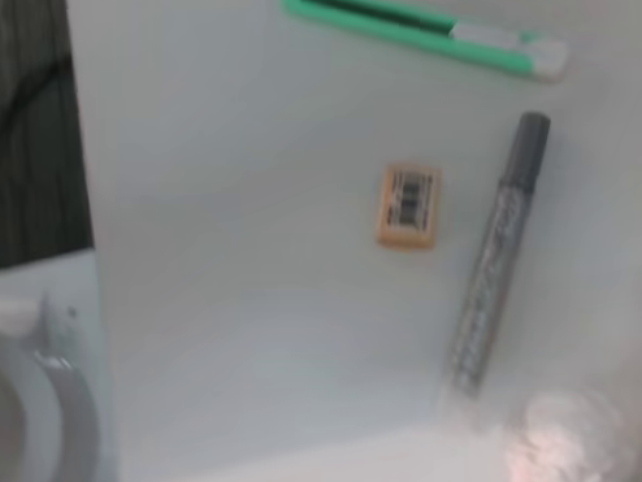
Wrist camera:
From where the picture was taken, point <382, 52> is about 34 centimeters away.
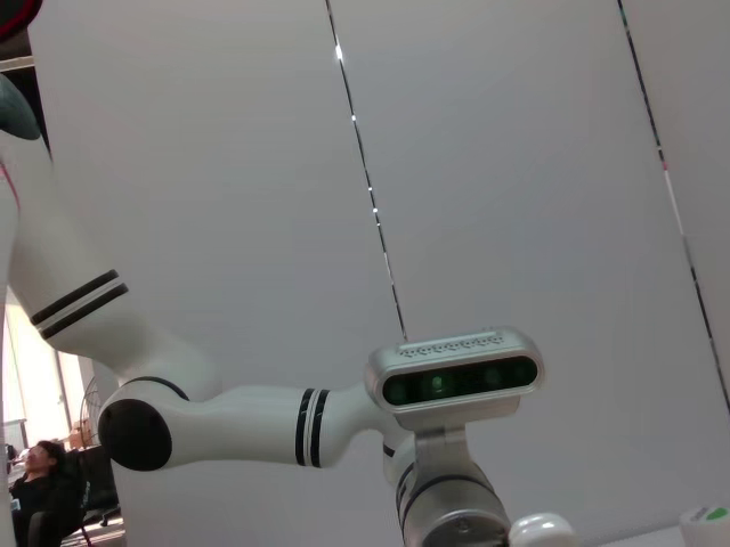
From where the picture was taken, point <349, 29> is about 95 centimeters away.
